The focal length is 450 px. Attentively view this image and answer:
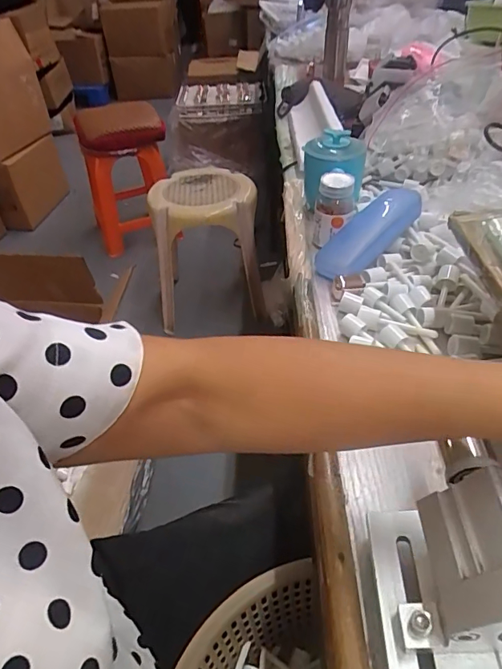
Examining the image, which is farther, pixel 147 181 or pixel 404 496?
pixel 147 181

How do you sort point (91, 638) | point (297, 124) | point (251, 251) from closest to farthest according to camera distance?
point (91, 638) < point (297, 124) < point (251, 251)

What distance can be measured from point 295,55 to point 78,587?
6.404 ft

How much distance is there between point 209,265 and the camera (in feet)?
6.537

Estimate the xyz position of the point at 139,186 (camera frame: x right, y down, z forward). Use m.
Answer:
(-0.542, -0.722, 2.217)

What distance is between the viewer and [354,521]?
0.313m

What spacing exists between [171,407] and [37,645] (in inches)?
4.51

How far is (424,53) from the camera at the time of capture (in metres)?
1.219

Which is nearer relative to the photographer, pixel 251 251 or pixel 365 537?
pixel 365 537

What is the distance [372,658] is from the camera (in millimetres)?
255

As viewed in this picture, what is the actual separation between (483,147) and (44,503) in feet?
2.341

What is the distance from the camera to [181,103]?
103.29 inches

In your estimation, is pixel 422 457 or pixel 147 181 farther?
pixel 147 181

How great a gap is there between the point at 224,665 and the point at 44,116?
2.380 meters

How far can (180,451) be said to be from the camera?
0.858 ft

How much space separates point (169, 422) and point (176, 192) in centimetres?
136.7

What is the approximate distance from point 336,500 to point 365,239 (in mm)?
289

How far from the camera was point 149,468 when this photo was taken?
68.8 centimetres

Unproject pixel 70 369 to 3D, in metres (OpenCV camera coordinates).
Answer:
(-0.081, 0.016, 0.204)

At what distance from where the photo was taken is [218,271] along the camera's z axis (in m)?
1.990

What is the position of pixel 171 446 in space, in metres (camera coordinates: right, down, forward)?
(-0.045, 0.064, 0.259)

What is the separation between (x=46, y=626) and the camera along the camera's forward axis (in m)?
0.178

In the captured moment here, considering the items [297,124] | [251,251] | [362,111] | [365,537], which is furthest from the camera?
[251,251]
